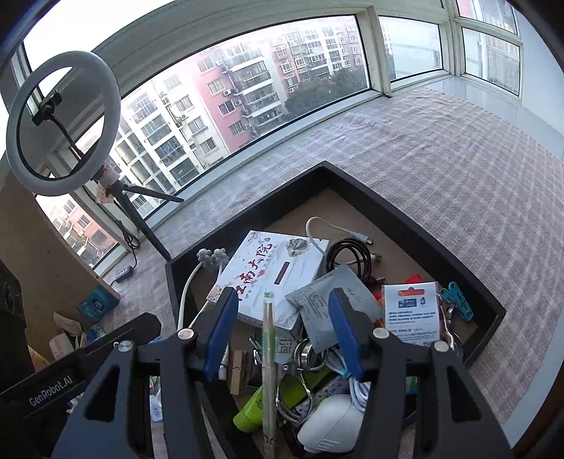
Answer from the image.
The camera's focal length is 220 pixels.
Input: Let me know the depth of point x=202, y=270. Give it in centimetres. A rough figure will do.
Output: Somewhere near 35cm.
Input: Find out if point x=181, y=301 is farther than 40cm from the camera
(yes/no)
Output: no
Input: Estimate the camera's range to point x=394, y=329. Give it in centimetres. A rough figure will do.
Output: It's about 16cm away.
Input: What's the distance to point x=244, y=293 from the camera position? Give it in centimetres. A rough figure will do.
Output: 24cm or so.
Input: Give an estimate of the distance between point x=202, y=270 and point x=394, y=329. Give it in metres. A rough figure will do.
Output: Around 0.30m, point to point.
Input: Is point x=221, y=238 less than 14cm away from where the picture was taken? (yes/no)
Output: no
